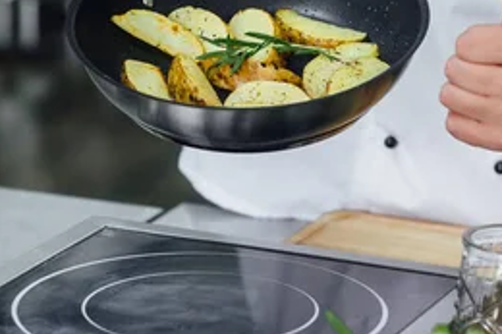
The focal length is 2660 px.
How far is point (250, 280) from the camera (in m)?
1.817
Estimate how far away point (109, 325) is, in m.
1.734
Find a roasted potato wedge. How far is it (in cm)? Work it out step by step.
Position in the image: (248, 74)
Endpoints: (205, 74), (300, 78)
Size in pixels = sqrt((300 - 205)^2 + (78 - 74)^2) = 95 px
Physical size ≈ 6.6 cm
Distance from the camera = focal length * physical size / size in pixels = 2660 * 6.6 / 95 = 184.8 cm
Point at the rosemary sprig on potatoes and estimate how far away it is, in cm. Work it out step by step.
Position in the image: (253, 47)
Endpoints: (197, 56), (331, 51)
Size in pixels = sqrt((331 - 197)^2 + (56 - 51)^2) = 134 px
Physical size ≈ 9.4 cm
Distance from the camera = focal length * physical size / size in pixels = 2660 * 9.4 / 134 = 186.6 cm
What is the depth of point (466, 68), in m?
1.790
